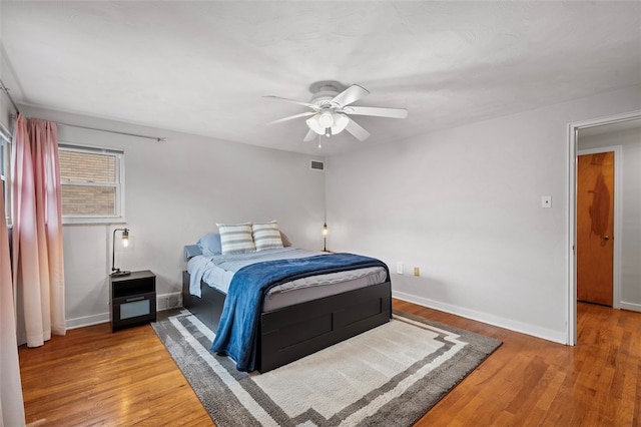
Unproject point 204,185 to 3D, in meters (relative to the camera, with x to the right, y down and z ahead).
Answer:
(-1.65, -0.39, 4.07)

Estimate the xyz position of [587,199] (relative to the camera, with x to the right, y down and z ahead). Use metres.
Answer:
(3.81, -0.19, 4.08)

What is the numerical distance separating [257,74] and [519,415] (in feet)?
9.64

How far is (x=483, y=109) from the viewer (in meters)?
2.98

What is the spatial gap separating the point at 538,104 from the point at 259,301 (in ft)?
10.7

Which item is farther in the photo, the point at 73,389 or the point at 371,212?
the point at 371,212

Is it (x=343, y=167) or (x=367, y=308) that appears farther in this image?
(x=343, y=167)

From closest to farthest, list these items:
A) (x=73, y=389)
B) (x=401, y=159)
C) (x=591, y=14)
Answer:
(x=591, y=14) < (x=73, y=389) < (x=401, y=159)

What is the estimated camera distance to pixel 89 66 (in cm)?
212

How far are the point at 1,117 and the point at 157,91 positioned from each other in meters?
1.29

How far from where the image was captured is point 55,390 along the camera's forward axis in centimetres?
204

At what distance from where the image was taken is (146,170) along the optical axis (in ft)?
11.8

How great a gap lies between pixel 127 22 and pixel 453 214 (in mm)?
3585

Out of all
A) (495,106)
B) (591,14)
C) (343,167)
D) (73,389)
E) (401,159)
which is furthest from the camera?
(343,167)

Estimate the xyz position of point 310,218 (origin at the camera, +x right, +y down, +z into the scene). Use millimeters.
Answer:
(-177, 84, 5301)

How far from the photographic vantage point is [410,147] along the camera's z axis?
13.3 feet

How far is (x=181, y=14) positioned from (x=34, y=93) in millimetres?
2138

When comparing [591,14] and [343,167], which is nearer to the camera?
[591,14]

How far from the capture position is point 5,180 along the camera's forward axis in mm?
2654

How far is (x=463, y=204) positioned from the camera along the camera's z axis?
139 inches

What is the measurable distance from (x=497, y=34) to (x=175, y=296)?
421cm

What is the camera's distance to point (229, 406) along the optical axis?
6.08ft

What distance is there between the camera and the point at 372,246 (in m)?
4.63
